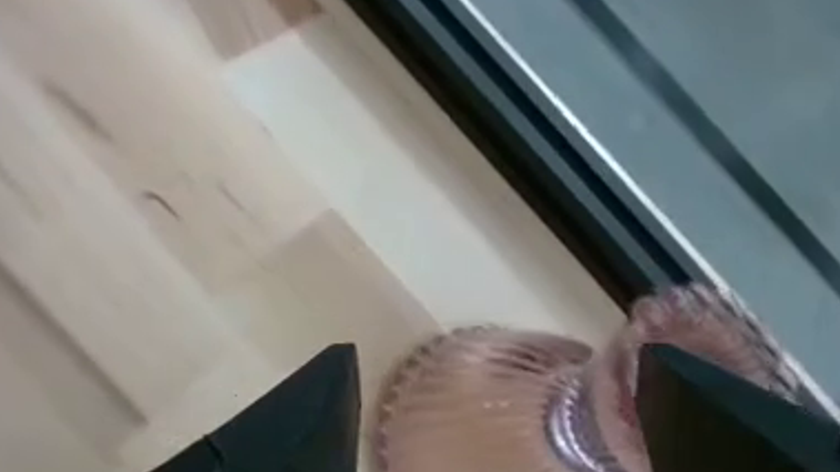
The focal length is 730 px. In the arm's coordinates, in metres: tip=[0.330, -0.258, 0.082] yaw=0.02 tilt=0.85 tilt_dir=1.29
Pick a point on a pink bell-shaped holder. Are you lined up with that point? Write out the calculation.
Pink bell-shaped holder: pixel (495, 462)
Going straight down, the gripper lands at: (377, 467)
Gap right in the picture ~ 0.021 m
Gap up in the picture ~ -0.001 m
Picture right, in the arm's axes = (cos(yaw), sin(yaw)) = (cos(0.02), sin(0.02)) = (1.000, 0.020)
Picture up, in the arm's axes = (-sin(yaw), cos(yaw)) = (-0.020, 1.000)
Move = gap right * picture right + gap up * picture up = 0.021 * (1.000, 0.020) + (-0.001) * (-0.020, 1.000) = (0.021, -0.001) m
New position = tip + move = (0.330, -0.258) + (0.021, -0.001) = (0.351, -0.259) m
Length of the move = sqrt(0.021**2 + (-0.001)**2) = 0.021 m
Lined up (within 0.02 m)? 0.021 >= 0.02, so no
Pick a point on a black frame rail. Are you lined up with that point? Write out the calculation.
Black frame rail: pixel (473, 76)
Going straight down, the gripper lands at: (377, 467)
Gap right in the picture ~ 0.019 m
Gap up in the picture ~ 0.114 m
Picture right, in the arm's axes = (cos(yaw), sin(yaw)) = (cos(0.02), sin(0.02)) = (1.000, 0.020)
Picture up, in the arm's axes = (-sin(yaw), cos(yaw)) = (-0.020, 1.000)
Move = gap right * picture right + gap up * picture up = 0.019 * (1.000, 0.020) + 0.114 * (-0.020, 1.000) = (0.017, 0.114) m
New position = tip + move = (0.330, -0.258) + (0.017, 0.114) = (0.347, -0.144) m
Length of the move = sqrt(0.017**2 + 0.114**2) = 0.115 m
Lined up (within 0.02 m)? 0.115 >= 0.02, so no
